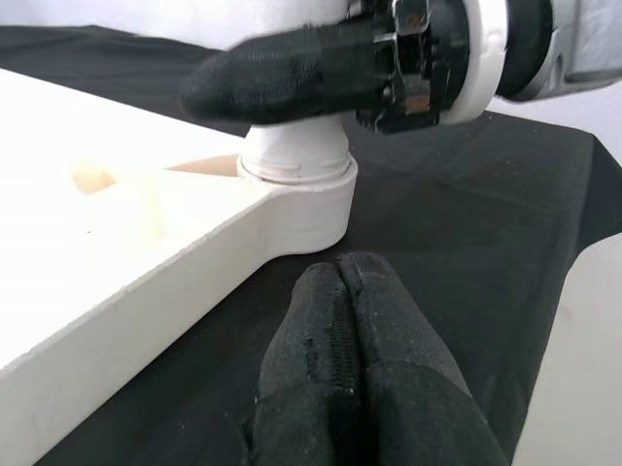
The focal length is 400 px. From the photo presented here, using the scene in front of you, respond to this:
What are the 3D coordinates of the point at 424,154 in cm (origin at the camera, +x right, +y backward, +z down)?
(9.9, -35.8, -6.9)

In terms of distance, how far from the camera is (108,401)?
0.153 m

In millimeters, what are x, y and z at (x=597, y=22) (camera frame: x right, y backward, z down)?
(100, -141, -74)

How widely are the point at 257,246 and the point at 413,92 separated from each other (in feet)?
0.325

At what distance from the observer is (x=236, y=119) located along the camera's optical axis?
0.151 meters

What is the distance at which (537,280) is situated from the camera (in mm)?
227

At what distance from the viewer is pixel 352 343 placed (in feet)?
0.216

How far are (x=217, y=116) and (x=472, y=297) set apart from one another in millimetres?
157

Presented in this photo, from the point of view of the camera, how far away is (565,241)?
26.3cm

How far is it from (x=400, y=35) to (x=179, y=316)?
0.453ft

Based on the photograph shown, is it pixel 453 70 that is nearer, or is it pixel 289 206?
pixel 453 70

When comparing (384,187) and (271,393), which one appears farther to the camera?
(384,187)

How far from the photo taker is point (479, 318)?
7.85 inches

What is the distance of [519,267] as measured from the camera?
23.4 cm

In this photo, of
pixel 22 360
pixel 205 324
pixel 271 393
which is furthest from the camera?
pixel 205 324

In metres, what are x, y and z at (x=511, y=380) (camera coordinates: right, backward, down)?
(0.088, -0.175, 0.066)

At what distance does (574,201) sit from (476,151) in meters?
0.096

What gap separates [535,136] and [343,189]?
31.0 centimetres

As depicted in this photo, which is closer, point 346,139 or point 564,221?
point 346,139

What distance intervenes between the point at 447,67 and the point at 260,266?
0.431ft

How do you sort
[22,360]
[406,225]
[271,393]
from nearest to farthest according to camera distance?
[271,393] < [22,360] < [406,225]

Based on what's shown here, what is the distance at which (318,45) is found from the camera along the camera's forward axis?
0.436ft

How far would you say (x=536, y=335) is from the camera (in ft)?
0.648
